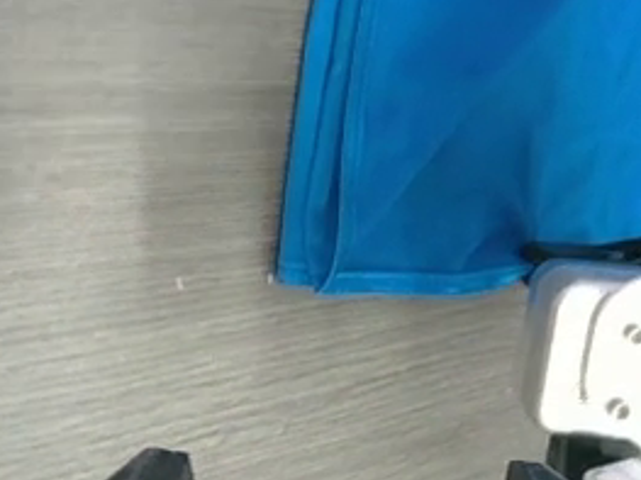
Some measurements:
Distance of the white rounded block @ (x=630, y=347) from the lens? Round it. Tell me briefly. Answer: The camera is separated from the white rounded block @ (x=630, y=347) by 23 cm.
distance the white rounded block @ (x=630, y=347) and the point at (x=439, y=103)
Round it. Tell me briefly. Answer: The distance separating the white rounded block @ (x=630, y=347) and the point at (x=439, y=103) is roughly 15 cm.
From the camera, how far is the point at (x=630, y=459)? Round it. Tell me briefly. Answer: The estimated depth of the point at (x=630, y=459) from the camera is 24 cm.
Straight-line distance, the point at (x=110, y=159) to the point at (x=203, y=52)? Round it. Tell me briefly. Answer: Between the point at (x=110, y=159) and the point at (x=203, y=52), the distance is 4 cm.
